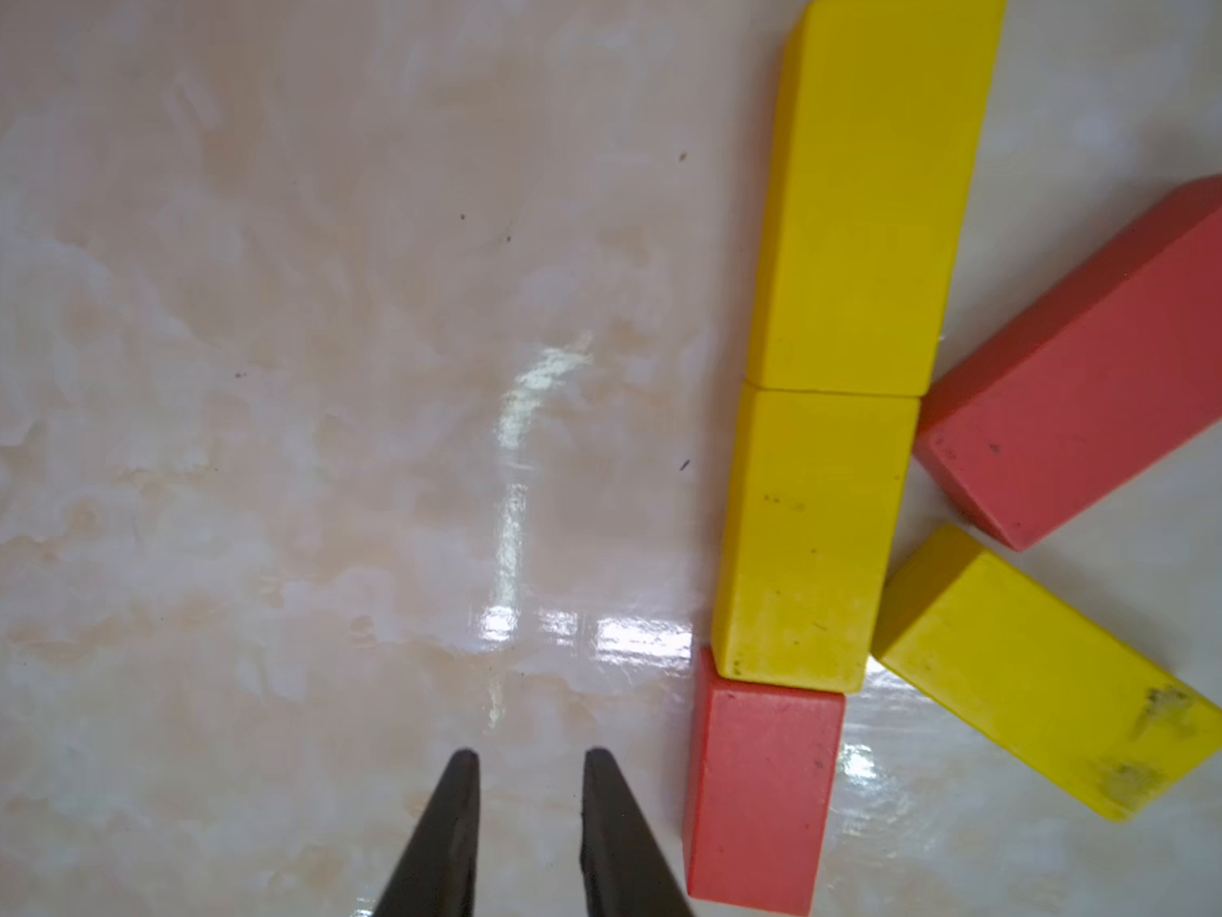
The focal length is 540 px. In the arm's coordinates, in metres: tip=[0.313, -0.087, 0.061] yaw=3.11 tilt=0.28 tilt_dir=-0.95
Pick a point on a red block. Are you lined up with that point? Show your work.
Red block: at (1121, 374)
Going straight down, the gripper lands at: (565, 630)
Offset right in the image ~ 0.098 m
Offset up in the image ~ 0.064 m
Image right, in the arm's axes = (cos(yaw), sin(yaw)) = (cos(3.11), sin(3.11)) = (-1.000, 0.032)
Image up, in the arm's axes = (-sin(yaw), cos(yaw)) = (-0.032, -1.000)
Move = offset right * image right + offset up * image up = 0.098 * (-1.000, 0.032) + 0.064 * (-0.032, -1.000) = (-0.100, -0.061) m
Goal = tip + move = (0.313, -0.087) + (-0.100, -0.061) = (0.213, -0.148) m
Distance to move = sqrt((-0.100)**2 + (-0.061)**2) = 0.117 m
Lined up (within 0.02 m)? 0.117 >= 0.02, so no
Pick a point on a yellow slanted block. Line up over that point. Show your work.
Yellow slanted block: at (820, 462)
Going straight down, the gripper lands at: (565, 630)
Offset right in the image ~ 0.052 m
Offset up in the image ~ 0.048 m
Image right, in the arm's axes = (cos(yaw), sin(yaw)) = (cos(3.11), sin(3.11)) = (-1.000, 0.032)
Image up, in the arm's axes = (-sin(yaw), cos(yaw)) = (-0.032, -1.000)
Move = offset right * image right + offset up * image up = 0.052 * (-1.000, 0.032) + 0.048 * (-0.032, -1.000) = (-0.054, -0.046) m
Goal = tip + move = (0.313, -0.087) + (-0.054, -0.046) = (0.259, -0.133) m
Distance to move = sqrt((-0.054)**2 + (-0.046)**2) = 0.071 m
Lined up to begin with (within 0.02 m)? 0.071 >= 0.02, so no
